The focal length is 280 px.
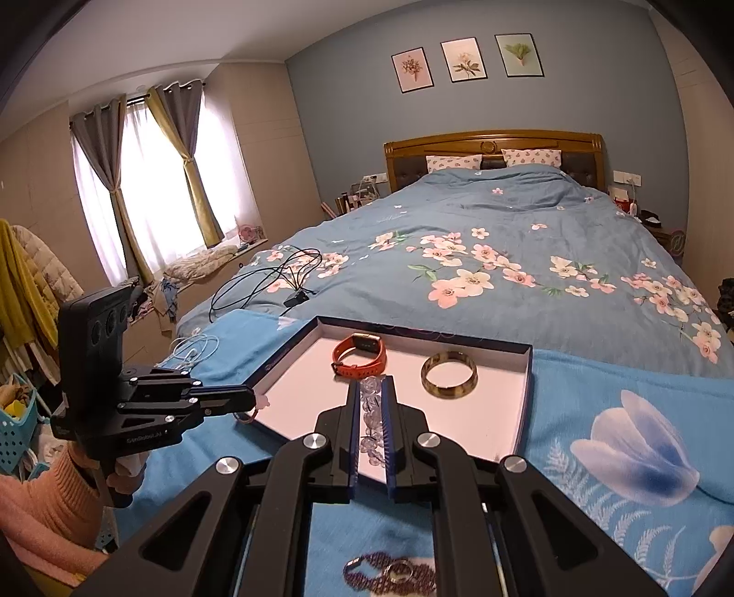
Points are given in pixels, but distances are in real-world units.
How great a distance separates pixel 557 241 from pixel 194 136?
2.804m

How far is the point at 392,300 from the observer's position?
1.881ft

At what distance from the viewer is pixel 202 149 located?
1947mm

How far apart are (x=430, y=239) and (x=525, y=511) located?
2.602ft

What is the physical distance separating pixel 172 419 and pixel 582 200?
1.743m

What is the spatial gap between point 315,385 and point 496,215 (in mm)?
1026

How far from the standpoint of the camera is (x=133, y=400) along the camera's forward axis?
164 mm

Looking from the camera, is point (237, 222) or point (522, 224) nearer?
point (522, 224)

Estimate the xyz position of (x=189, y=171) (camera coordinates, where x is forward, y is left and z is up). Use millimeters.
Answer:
(1889, 1600, 1308)

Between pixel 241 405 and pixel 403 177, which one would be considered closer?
pixel 241 405

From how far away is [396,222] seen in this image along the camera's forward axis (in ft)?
3.426

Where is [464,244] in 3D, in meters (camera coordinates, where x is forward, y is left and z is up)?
(0.755, -0.273, 0.209)

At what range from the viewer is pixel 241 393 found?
0.640 ft

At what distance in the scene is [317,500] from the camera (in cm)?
6.8

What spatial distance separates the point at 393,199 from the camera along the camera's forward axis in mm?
1598

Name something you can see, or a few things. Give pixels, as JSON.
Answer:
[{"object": "pink bracelet", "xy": [252, 411]}]

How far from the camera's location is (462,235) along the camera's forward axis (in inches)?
31.91

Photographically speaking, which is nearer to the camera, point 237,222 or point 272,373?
point 272,373
